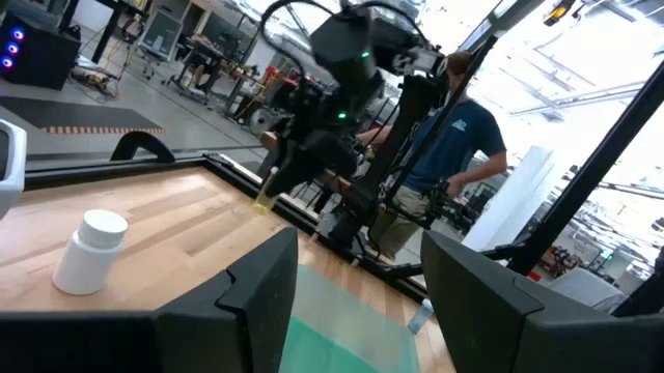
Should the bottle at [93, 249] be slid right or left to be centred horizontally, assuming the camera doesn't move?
right
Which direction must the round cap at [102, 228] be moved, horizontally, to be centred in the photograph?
right
